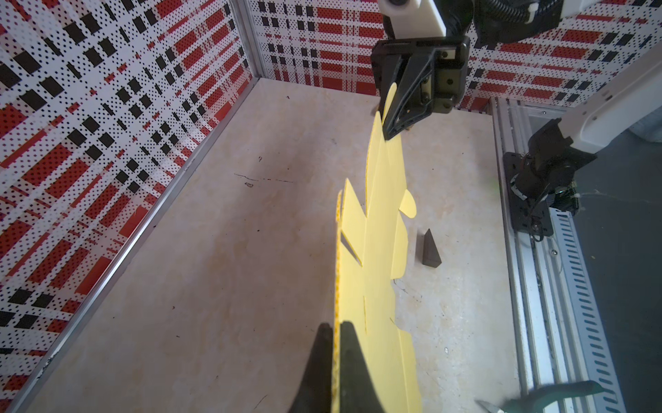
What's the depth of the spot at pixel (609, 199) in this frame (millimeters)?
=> Approx. 495 mm.
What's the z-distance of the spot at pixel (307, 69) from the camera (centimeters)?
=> Approx. 75.7 cm.
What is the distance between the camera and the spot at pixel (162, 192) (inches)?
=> Approx. 22.0 in.
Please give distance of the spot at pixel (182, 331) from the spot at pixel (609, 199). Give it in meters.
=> Approx. 0.872 m.
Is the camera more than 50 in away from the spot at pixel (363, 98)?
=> No.
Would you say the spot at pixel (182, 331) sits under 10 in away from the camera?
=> No.
